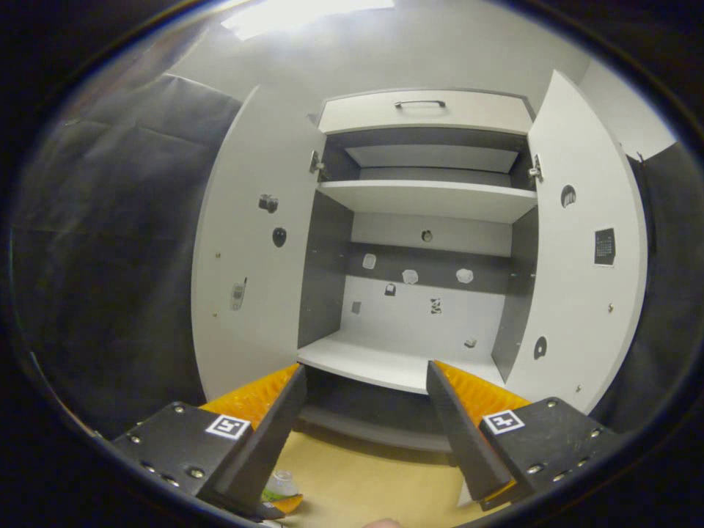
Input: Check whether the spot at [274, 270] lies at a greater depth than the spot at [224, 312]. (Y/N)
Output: Y.
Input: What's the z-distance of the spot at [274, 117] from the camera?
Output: 32.1 cm.
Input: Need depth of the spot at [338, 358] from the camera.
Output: 54.7 cm.
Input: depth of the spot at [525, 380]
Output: 25.6 cm.
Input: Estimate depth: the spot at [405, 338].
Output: 71.1 cm.
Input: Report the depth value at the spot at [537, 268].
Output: 31.5 cm.
